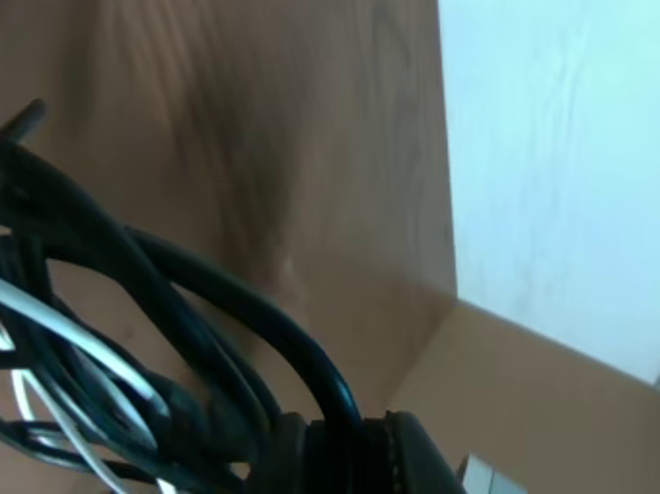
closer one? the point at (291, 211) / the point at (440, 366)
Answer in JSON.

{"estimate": "point at (291, 211)"}

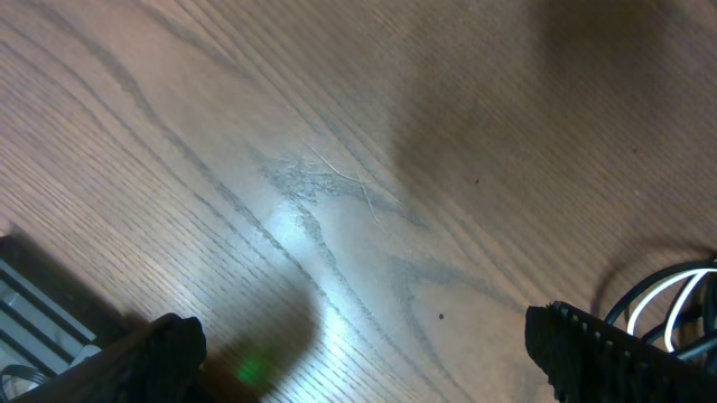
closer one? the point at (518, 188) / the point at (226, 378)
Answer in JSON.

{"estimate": "point at (518, 188)"}

